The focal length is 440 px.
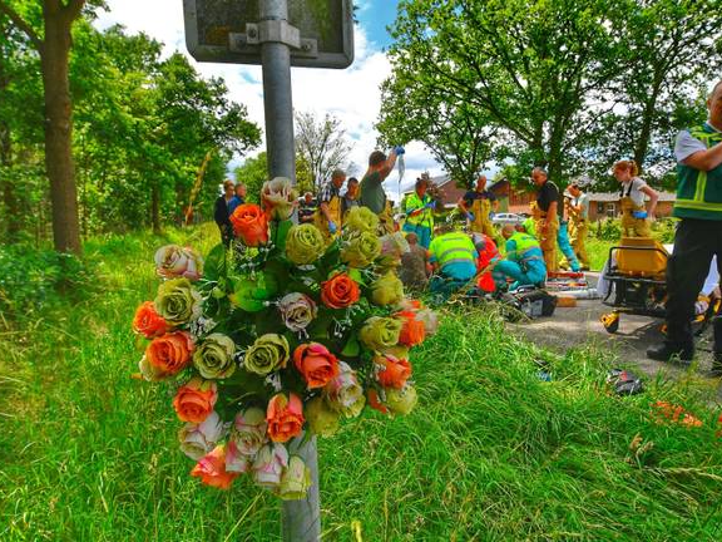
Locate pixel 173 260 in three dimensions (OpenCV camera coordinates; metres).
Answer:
(-0.45, -0.03, 1.13)

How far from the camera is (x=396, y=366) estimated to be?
116 cm

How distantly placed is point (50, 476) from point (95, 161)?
14.1 meters

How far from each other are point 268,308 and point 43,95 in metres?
8.06

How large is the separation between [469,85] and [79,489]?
21.8 meters

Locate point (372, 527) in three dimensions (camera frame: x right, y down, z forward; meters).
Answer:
(0.05, 0.97, 1.65)

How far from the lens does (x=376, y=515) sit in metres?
1.75

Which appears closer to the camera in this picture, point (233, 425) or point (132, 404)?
point (233, 425)

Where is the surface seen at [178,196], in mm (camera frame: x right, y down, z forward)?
(-8903, -3694, 22665)

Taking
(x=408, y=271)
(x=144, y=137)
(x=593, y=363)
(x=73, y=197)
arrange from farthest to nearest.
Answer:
(x=144, y=137) > (x=73, y=197) > (x=408, y=271) > (x=593, y=363)

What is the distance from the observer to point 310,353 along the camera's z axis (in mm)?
1046

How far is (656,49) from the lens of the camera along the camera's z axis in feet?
55.4

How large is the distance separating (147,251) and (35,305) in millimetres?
4197

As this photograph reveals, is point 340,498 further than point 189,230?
No

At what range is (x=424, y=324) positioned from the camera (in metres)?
1.19

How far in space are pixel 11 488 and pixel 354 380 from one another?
5.90 feet

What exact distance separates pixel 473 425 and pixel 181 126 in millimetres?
28315

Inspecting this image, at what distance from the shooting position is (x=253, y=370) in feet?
3.26

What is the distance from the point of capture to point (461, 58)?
64.3ft

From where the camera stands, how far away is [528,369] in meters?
2.96

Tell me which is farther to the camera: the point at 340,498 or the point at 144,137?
the point at 144,137

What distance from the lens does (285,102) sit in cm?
119

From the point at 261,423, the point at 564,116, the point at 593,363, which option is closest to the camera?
the point at 261,423
